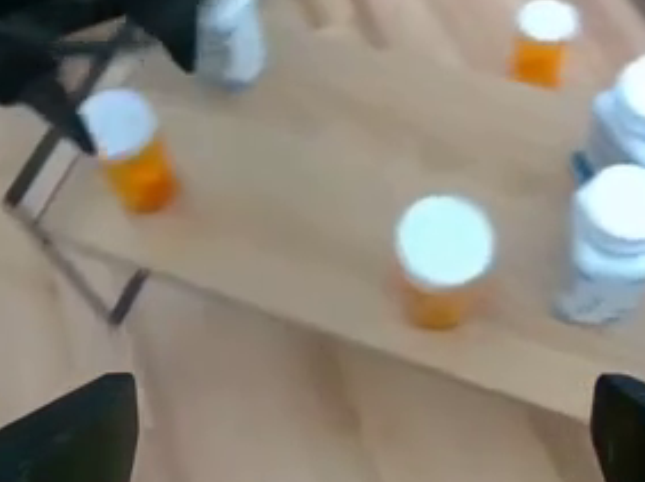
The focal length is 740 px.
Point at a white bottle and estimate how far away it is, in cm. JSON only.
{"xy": [625, 202], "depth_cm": 32.8}
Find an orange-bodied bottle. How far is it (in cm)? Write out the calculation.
Pixel: (117, 113)
Endpoints: (108, 90), (156, 212)
Apparent size = √((156 - 108)² + (212 - 90)²) = 131 px
Real size ≈ 7.5 cm
Depth = focal length · real size / apparent size = 740 · 7.5 / 131 = 42.4 cm
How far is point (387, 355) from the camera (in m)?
0.396
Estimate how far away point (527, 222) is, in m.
0.416
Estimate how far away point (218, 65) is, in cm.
47.0
